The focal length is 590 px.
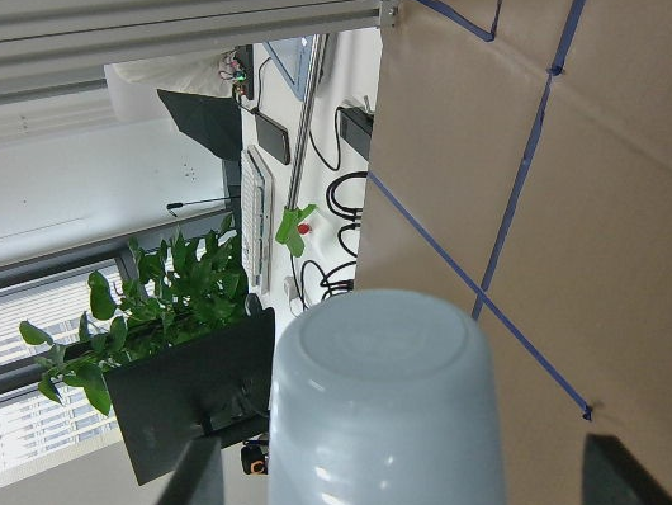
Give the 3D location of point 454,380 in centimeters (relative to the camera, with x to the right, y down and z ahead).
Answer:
(2.9, 3.2, 14.6)

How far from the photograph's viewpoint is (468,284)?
63.0cm

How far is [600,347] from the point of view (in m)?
0.484

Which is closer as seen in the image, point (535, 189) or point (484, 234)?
point (535, 189)

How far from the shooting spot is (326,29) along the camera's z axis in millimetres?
557

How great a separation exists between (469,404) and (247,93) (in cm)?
121.0

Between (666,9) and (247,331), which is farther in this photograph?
(247,331)

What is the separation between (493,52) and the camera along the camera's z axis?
495 mm

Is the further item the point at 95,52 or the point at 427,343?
the point at 95,52

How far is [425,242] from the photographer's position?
26.93 inches

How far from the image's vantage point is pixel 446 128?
0.583 metres

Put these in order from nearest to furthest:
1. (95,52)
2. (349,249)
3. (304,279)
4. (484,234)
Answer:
(95,52) < (484,234) < (349,249) < (304,279)

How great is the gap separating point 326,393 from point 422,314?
0.114 feet

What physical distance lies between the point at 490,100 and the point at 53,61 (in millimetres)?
361

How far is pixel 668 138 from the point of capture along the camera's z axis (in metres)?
0.376

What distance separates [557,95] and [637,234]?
121 millimetres

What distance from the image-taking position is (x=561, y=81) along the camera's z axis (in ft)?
1.446

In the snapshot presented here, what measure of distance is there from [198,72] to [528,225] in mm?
1283

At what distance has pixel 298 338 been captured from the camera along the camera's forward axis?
16.1cm

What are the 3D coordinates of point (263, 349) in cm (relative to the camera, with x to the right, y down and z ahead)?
(-14.3, 19.1, 117.4)

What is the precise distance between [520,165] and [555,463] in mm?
301

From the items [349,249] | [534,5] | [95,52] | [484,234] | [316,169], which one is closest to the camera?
[534,5]

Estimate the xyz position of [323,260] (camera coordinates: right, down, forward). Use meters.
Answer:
(-0.024, 0.016, 1.171)
